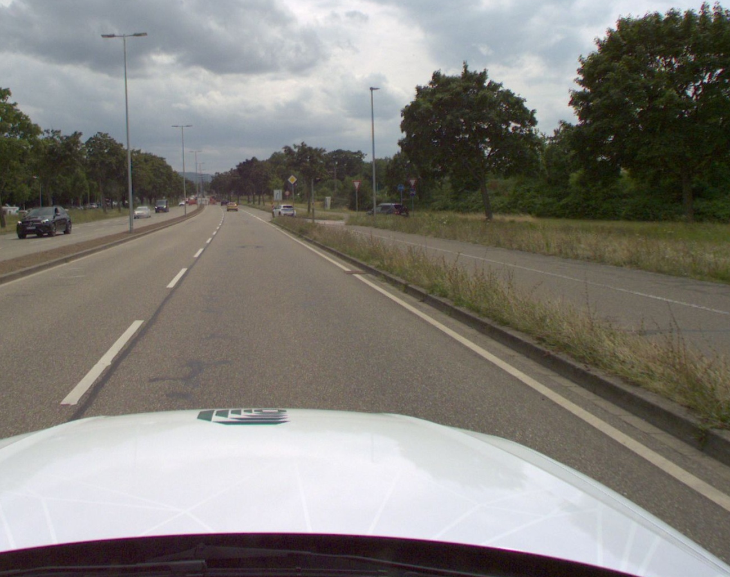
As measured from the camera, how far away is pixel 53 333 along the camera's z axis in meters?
6.02

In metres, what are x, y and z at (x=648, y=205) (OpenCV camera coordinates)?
(29.00, -9.30, 66.45)

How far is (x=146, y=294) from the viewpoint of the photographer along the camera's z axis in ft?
29.1

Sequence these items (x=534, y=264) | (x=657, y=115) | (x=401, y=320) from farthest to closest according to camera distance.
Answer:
(x=657, y=115)
(x=534, y=264)
(x=401, y=320)

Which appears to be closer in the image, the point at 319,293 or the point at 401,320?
the point at 401,320

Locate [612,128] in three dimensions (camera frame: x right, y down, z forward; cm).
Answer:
(1341, -909, 3385)

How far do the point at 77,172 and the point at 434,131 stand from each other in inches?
1649

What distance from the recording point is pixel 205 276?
11230 mm

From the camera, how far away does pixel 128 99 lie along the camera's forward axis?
25125mm

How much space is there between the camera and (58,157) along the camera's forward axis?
154ft

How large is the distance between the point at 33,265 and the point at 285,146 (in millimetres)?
50453

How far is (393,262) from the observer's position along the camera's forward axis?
11.6 meters

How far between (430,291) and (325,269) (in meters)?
4.17

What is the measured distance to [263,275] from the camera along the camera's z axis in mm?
11643

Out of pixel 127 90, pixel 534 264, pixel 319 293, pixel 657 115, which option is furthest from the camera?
pixel 657 115

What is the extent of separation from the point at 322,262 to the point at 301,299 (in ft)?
18.9

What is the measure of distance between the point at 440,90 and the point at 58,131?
1369 inches

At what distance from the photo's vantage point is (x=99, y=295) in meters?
8.75

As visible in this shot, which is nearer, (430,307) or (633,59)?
(430,307)

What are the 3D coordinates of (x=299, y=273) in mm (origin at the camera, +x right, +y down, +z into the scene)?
(-1477, -310, 11921)

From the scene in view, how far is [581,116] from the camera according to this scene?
3642cm

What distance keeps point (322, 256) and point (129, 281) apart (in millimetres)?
6667

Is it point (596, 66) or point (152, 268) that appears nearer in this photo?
point (152, 268)
